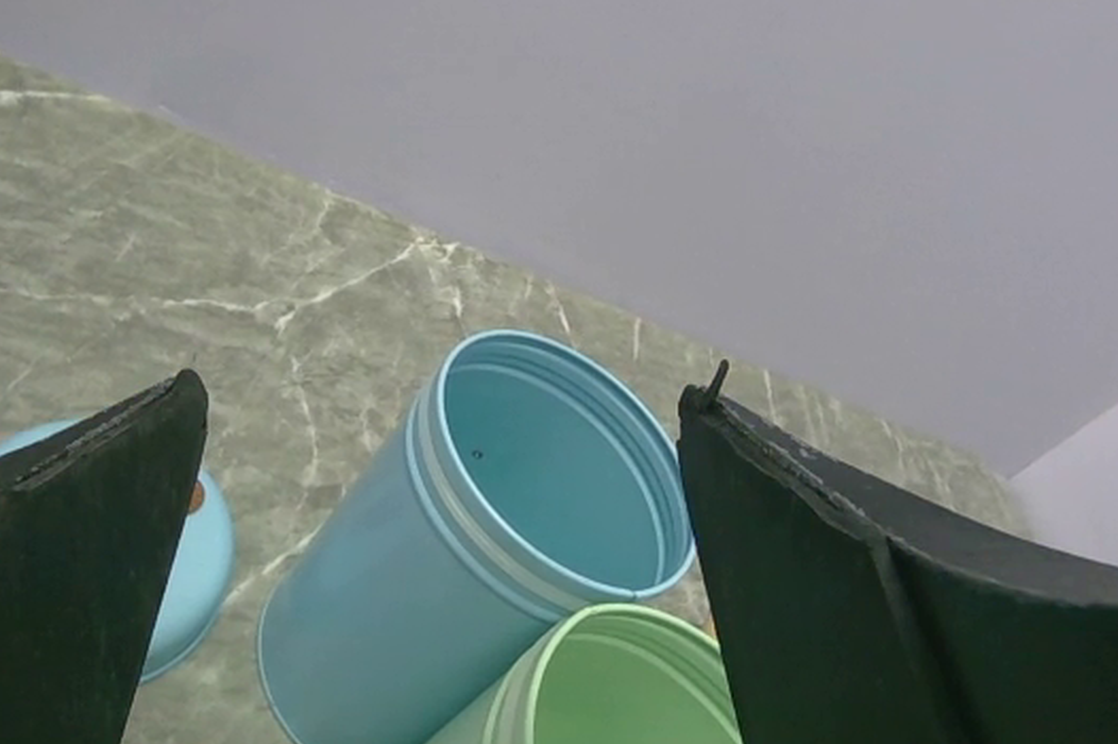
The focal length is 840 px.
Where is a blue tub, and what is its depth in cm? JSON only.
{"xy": [475, 572], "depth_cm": 24.8}
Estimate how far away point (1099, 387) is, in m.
0.827
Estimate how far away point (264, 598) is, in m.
0.356
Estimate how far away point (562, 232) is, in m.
0.653
